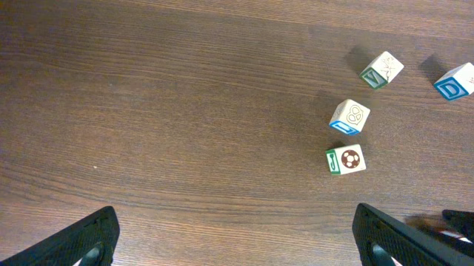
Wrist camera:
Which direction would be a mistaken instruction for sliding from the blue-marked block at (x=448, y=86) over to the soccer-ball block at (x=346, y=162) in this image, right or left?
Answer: right
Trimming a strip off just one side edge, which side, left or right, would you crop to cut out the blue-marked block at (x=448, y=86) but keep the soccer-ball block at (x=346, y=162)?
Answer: right
